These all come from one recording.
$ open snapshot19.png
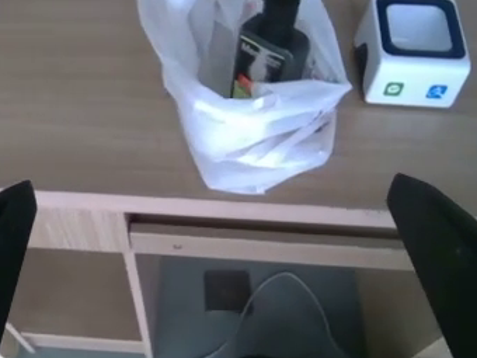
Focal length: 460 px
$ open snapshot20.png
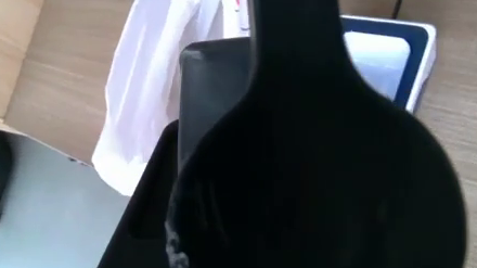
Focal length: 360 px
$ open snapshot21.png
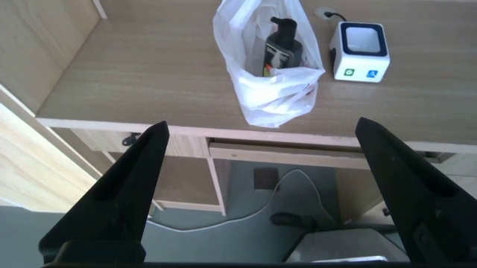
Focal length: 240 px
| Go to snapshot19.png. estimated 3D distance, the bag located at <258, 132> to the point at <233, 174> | 4.6 centimetres |
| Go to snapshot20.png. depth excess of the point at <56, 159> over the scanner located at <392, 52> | 127.6 centimetres |
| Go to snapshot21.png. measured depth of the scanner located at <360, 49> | 48.4 centimetres |
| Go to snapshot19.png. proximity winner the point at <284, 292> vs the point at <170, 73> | the point at <170, 73> |
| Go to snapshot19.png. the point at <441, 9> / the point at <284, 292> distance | 77.0 centimetres |
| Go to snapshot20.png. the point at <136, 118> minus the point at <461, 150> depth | 9.3 centimetres |
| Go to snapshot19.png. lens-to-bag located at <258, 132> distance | 40.0 centimetres |
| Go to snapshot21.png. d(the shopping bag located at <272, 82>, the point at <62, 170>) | 61.0 centimetres |
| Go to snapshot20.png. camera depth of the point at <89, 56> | 58.6 centimetres |
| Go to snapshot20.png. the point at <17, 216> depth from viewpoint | 160.5 centimetres |
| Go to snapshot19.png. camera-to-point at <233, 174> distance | 42.1 centimetres |
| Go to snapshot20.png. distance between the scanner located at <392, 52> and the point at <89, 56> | 47.2 centimetres |
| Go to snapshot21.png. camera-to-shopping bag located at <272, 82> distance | 37.3 centimetres |
